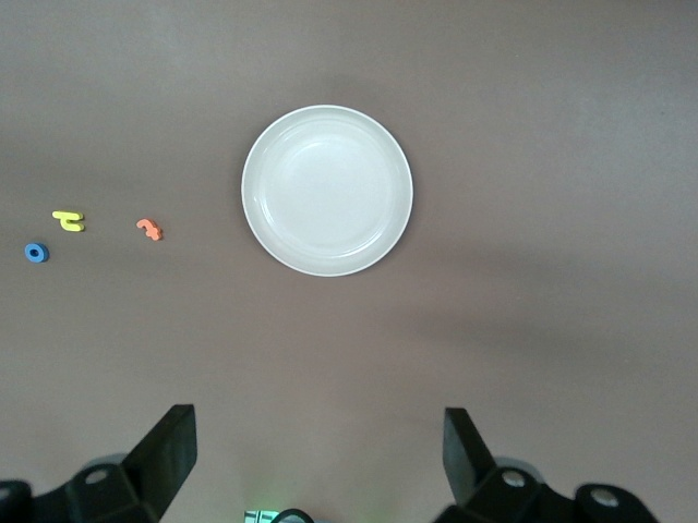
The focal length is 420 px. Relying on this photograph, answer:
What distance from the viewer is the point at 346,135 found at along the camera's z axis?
0.488 meters

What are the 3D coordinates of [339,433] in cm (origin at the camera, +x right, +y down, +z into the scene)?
(-1.8, 24.9, 61.5)

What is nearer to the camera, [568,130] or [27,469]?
[568,130]

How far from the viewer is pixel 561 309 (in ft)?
1.804

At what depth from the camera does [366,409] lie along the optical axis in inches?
23.71

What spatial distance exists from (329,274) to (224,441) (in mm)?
318

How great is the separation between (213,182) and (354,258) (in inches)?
7.78

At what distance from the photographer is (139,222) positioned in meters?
0.528

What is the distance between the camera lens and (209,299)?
1.842 ft

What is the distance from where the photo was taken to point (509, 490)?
10.0 centimetres

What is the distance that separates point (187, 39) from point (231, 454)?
0.565m

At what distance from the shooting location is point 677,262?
527 millimetres

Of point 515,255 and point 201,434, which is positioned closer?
point 515,255

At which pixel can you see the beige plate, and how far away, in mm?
(328,190), 510 mm

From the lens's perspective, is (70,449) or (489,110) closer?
(489,110)

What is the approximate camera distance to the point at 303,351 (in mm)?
579

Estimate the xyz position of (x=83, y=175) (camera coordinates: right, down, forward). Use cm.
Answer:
(-33.3, -10.8, 51.9)

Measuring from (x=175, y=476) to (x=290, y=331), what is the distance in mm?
440
